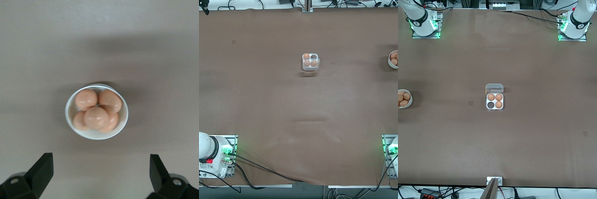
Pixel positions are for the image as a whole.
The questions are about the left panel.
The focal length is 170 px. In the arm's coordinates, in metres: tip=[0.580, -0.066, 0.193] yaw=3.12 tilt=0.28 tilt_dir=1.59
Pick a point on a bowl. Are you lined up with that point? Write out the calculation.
Bowl: at (97, 135)
Going straight down, the gripper lands at: (105, 97)
Offset right in the picture ~ -0.020 m
Offset up in the picture ~ -0.087 m
Picture right, in the arm's axes = (cos(yaw), sin(yaw)) = (cos(3.12), sin(3.12)) = (-1.000, 0.022)
Picture up, in the arm's axes = (-sin(yaw), cos(yaw)) = (-0.022, -1.000)
Move = offset right * picture right + offset up * picture up = -0.020 * (-1.000, 0.022) + (-0.087) * (-0.022, -1.000) = (0.022, 0.087) m
New position = tip + move = (0.580, -0.066) + (0.022, 0.087) = (0.602, 0.021) m
Length of the move = sqrt(0.022**2 + 0.087**2) = 0.090 m
Lined up (within 0.02 m)? 0.090 >= 0.02, so no
